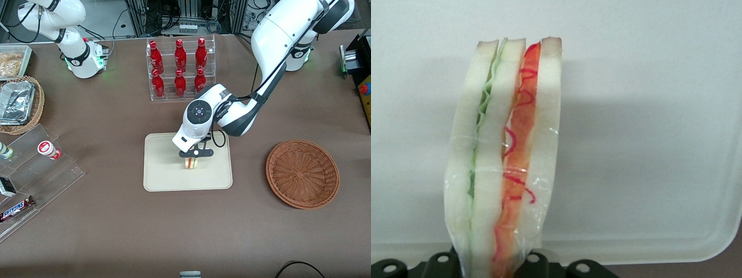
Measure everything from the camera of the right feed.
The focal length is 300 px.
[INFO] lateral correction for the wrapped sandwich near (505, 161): right: 6 millimeters
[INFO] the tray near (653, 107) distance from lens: 231 millimeters
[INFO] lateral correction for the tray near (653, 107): right: 119 millimeters
